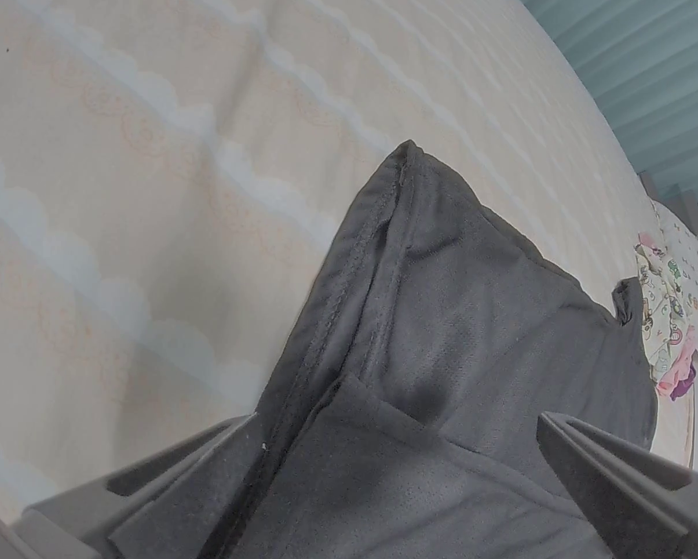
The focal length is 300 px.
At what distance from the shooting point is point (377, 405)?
125mm

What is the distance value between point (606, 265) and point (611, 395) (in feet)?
0.666

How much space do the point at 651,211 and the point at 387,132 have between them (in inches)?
56.96

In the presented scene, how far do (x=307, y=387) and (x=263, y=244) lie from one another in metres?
0.062

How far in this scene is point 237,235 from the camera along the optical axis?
124mm

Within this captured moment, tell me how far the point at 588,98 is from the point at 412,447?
3.950ft

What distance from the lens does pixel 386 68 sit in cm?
19.7

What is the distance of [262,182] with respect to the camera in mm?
134

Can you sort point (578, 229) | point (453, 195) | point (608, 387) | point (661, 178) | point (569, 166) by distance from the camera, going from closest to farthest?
point (453, 195) < point (608, 387) < point (578, 229) < point (569, 166) < point (661, 178)

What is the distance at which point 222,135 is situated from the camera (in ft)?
0.420

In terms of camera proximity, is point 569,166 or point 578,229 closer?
point 578,229

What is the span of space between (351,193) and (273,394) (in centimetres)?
10.4

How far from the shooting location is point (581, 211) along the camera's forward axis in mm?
337

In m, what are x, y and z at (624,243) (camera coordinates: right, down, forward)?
(0.546, -0.072, 0.447)

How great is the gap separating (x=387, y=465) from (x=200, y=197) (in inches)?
5.51

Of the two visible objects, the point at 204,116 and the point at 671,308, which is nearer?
the point at 204,116

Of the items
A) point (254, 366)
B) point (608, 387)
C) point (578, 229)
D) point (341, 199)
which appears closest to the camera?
point (254, 366)

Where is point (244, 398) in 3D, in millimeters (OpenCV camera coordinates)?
(-41, 45, 110)

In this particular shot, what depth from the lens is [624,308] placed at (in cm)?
32.8

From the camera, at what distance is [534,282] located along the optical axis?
193 mm

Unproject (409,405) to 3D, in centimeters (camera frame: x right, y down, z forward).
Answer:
(2.7, 5.9, 13.3)

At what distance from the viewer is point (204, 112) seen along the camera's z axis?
125mm

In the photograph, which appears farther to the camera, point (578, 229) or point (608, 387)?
point (578, 229)
